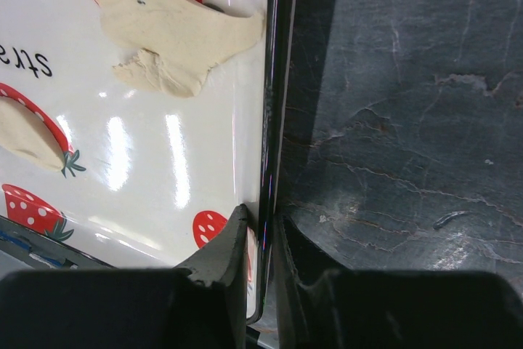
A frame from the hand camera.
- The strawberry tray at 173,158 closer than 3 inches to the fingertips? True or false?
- true
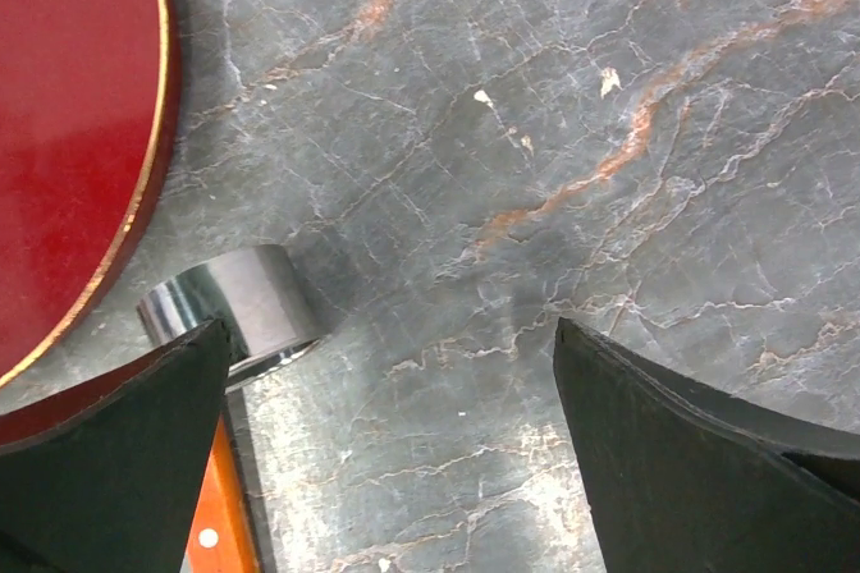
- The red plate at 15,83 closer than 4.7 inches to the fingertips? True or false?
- false
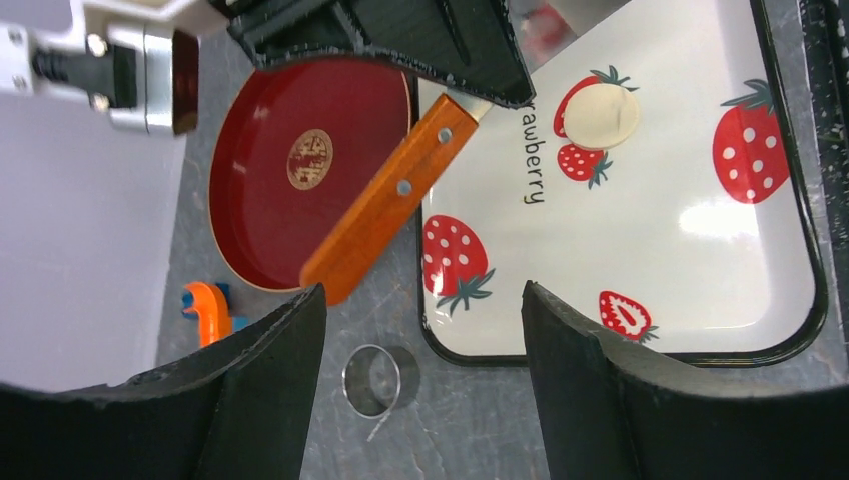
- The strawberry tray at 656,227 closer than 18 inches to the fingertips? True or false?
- true
